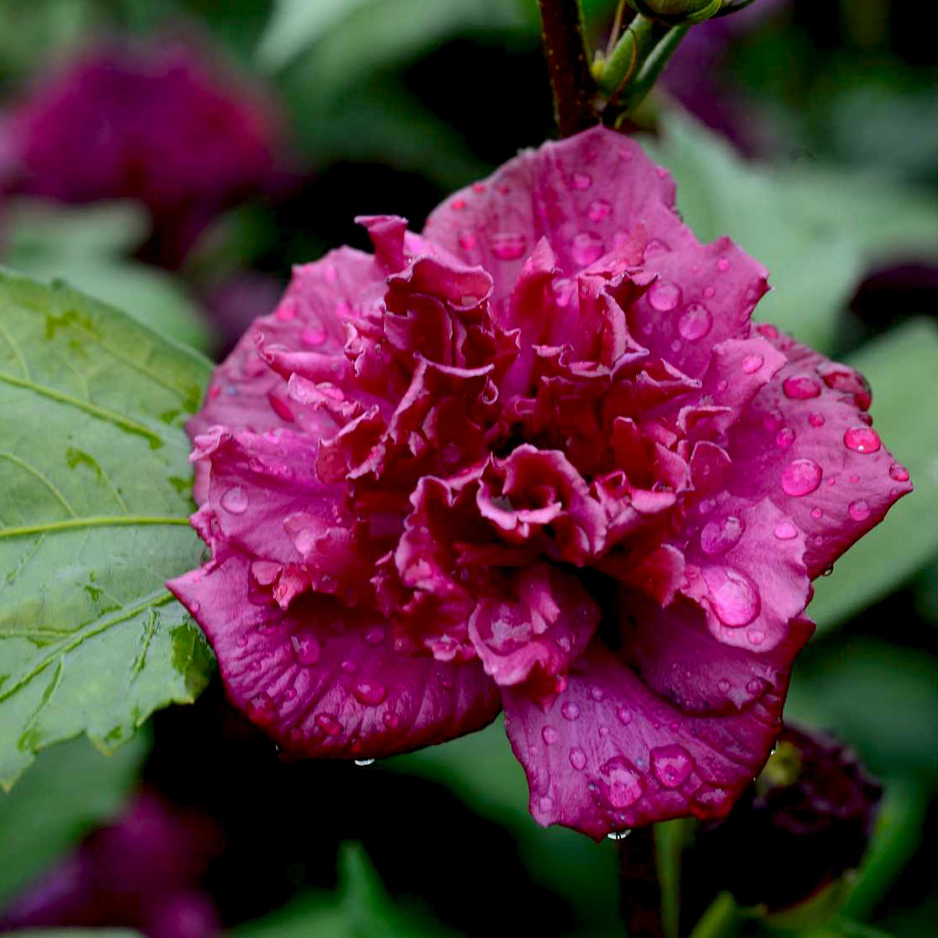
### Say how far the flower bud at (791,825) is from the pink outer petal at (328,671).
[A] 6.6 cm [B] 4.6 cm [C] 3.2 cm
A

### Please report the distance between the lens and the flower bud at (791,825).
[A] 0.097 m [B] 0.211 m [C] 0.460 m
B

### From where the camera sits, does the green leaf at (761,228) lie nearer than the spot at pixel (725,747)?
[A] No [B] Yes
A

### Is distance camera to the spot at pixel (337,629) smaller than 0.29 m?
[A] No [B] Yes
B

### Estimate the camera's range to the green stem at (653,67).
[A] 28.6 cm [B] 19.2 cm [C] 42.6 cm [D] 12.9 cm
B

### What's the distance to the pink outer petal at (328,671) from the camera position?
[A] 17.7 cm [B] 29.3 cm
A

